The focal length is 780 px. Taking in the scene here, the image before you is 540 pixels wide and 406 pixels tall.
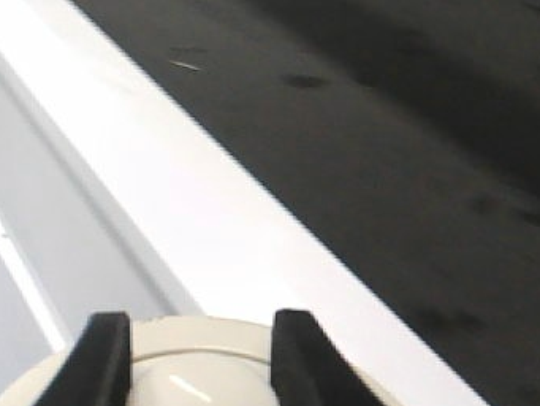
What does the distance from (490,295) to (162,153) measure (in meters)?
0.16

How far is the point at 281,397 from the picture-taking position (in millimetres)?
114

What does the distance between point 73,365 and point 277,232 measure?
8.98 inches

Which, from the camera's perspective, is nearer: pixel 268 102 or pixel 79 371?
pixel 79 371

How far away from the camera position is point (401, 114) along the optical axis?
0.46 m

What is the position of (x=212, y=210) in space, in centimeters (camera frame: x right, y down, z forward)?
(-2.5, 0.3, 33.9)

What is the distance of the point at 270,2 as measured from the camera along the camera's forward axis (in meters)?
0.57

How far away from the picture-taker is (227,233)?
32.8 centimetres

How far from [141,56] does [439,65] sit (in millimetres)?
190

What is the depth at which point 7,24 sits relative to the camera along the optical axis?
0.48 m

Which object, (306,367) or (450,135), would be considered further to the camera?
(450,135)

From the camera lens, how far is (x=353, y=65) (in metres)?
0.50

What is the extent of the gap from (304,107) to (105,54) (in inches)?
4.68

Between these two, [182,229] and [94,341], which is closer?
[94,341]

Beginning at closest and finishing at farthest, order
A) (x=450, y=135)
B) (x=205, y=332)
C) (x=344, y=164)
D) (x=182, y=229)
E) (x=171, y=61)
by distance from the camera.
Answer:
(x=205, y=332)
(x=182, y=229)
(x=344, y=164)
(x=450, y=135)
(x=171, y=61)

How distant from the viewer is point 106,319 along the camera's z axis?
122mm

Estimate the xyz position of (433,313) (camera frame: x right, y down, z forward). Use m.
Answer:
(0.066, 0.045, 0.331)

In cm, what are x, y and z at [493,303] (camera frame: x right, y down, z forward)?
(9.2, 4.1, 33.9)

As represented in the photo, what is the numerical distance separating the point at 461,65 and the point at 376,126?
0.10m

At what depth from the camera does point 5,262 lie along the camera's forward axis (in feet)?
2.31

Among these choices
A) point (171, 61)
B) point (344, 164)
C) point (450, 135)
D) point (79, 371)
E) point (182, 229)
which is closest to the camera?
point (79, 371)

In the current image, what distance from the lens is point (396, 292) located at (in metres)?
0.34

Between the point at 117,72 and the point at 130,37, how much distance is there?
0.10m
